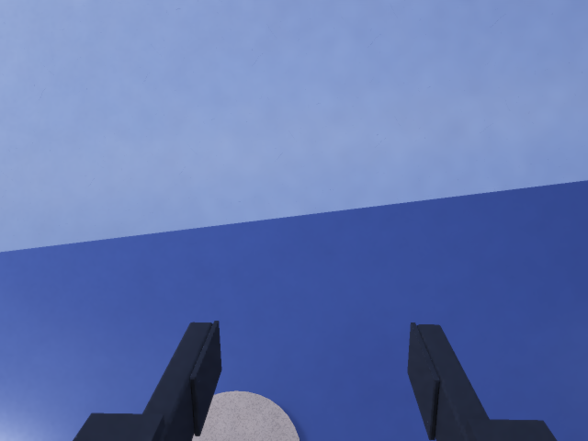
The spot at pixel (172, 30) sits 475 mm from the camera.
The distance between the lens and the spot at pixel (578, 99) is 516 mm.
From the viewpoint, the spot at pixel (256, 62) is farther than the spot at pixel (401, 330) by approximately 172 mm.
The camera sees the spot at pixel (81, 140) at a depth of 561 mm.
Of the pair the spot at pixel (22, 293) and the spot at pixel (138, 405), the one farther out is the spot at pixel (22, 293).
